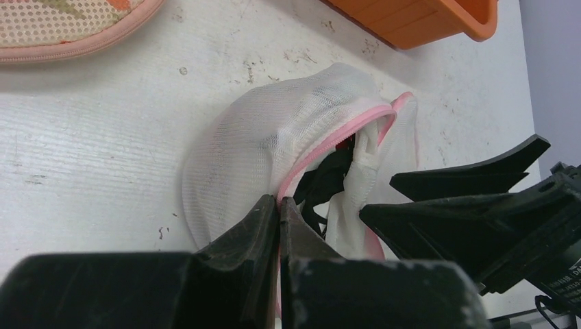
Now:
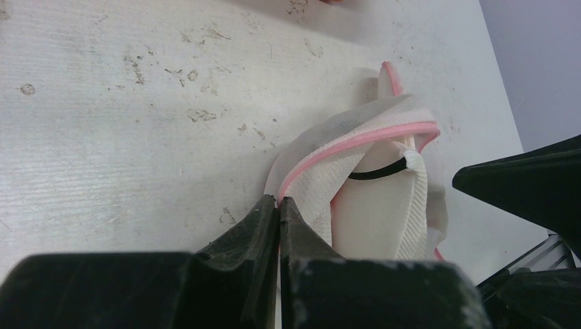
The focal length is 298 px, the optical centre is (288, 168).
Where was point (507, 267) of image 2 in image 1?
[508, 317]
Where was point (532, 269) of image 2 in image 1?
[533, 326]
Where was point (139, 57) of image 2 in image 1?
[253, 63]
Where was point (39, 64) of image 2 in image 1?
[192, 55]
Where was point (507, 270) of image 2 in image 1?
[508, 319]
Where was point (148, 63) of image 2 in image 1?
[258, 69]
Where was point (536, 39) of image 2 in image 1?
[577, 115]
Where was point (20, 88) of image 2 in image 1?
[179, 69]
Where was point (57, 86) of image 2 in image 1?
[199, 72]
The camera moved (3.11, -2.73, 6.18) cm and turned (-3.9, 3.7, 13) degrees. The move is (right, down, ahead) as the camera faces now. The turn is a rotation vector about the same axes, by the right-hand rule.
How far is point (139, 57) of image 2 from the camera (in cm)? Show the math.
Match in image 1: (253, 63)
Lens distortion: small
Corrected for the turn = (253, 63) rotated by (3.9, -3.7, -13) degrees = (206, 52)
Parallax in x = 206 - 139 = 67 px
Pixels from centre = 206 - 288 = -82 px
Depth = (focal length * move right - pixels from centre * move ahead) / parallax = (298 * 3.11 - (-82) * 6.18) / 67 = (926.78 - (-506.76)) / 67 = 1433.54 / 67 = 21.4 cm
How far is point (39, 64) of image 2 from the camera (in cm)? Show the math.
Match in image 1: (192, 55)
Lens distortion: small
Corrected for the turn = (192, 55) rotated by (3.9, -3.7, -13) degrees = (141, 56)
Parallax in x = 141 - 39 = 102 px
Pixels from centre = 141 - 288 = -147 px
Depth = (focal length * move right - pixels from centre * move ahead) / parallax = (298 * 3.11 - (-147) * 6.18) / 102 = (926.78 - (-908.46)) / 102 = 1835.24 / 102 = 18.0 cm
